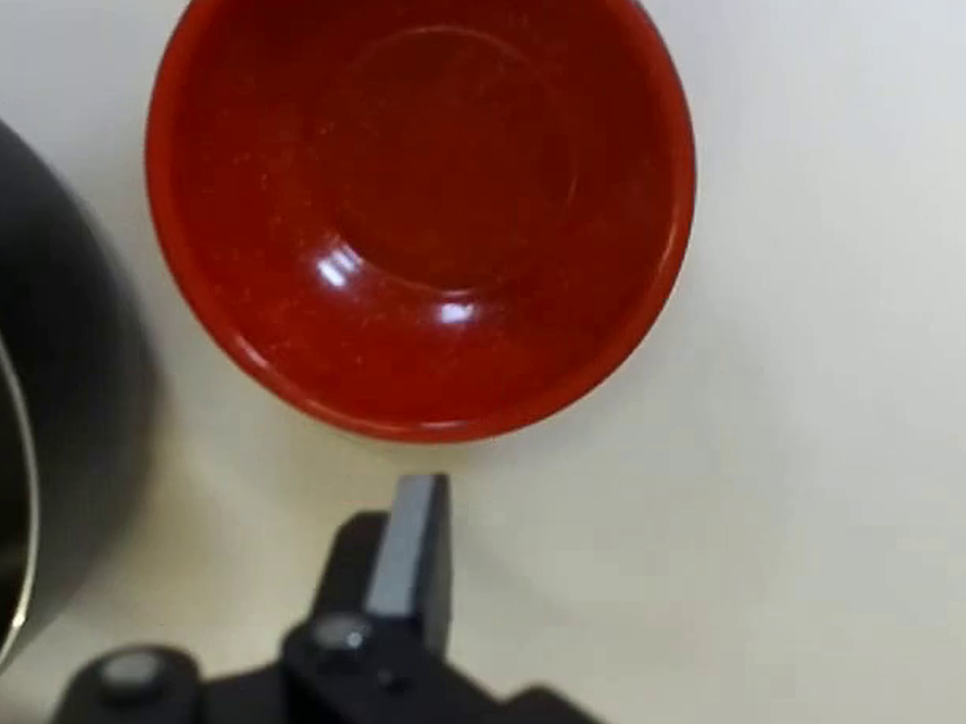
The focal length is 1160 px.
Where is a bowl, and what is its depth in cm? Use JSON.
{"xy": [420, 155], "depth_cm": 38.1}
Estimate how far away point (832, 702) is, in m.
0.437
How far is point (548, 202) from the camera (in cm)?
38.1
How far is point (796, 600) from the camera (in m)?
0.425
